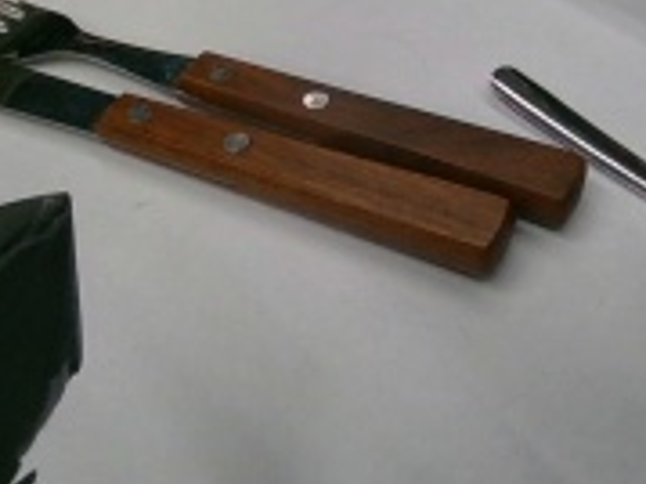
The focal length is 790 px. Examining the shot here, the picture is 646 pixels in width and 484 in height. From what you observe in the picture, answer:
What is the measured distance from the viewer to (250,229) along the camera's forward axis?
0.17 metres

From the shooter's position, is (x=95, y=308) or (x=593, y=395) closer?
(x=593, y=395)

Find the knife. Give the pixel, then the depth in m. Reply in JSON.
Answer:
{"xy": [301, 175], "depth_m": 0.165}

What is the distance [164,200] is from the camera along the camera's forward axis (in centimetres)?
17.8

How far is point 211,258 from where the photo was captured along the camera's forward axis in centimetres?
16.7

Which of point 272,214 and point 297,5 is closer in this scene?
point 272,214

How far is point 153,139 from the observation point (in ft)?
0.58

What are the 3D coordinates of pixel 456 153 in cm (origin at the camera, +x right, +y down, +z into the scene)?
(2.8, -1.9, 16.3)

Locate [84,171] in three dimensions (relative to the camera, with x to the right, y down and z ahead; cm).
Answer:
(-5.6, -1.7, 18.6)

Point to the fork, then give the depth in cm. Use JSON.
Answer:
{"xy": [131, 59], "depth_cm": 20.1}

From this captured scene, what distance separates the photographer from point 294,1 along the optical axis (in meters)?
0.22

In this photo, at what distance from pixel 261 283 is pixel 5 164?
2.95 inches

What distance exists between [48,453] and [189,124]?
74mm

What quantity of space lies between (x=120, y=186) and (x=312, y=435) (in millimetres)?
76

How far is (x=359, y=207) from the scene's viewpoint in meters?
0.16

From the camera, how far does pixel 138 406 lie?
14.9 cm

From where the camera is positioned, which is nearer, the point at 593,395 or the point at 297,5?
the point at 593,395

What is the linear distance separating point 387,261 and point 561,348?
3.8 cm

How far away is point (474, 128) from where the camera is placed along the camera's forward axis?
6.53 inches

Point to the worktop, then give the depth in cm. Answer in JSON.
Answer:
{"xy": [312, 420], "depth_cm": 14.4}
